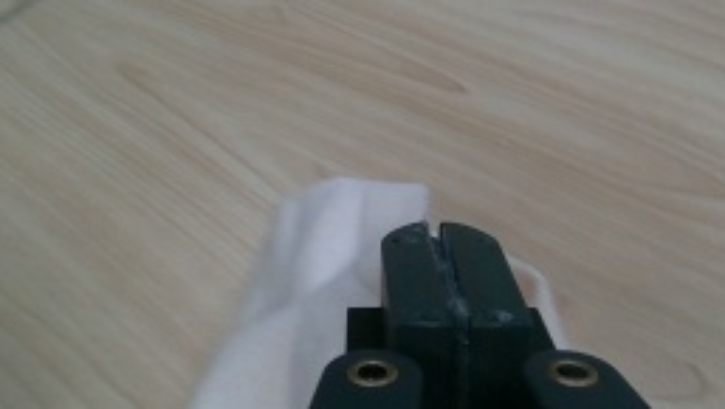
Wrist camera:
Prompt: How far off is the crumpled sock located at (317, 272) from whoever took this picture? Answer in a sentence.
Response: From the lens, the crumpled sock located at (317, 272) is about 18.1 centimetres away.

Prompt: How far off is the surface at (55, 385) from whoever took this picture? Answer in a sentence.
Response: From the lens, the surface at (55, 385) is about 19.0 centimetres away.

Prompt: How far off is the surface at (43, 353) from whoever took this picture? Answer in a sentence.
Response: From the lens, the surface at (43, 353) is about 19.8 centimetres away.

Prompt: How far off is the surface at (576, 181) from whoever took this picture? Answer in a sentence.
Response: From the lens, the surface at (576, 181) is about 19.7 centimetres away.

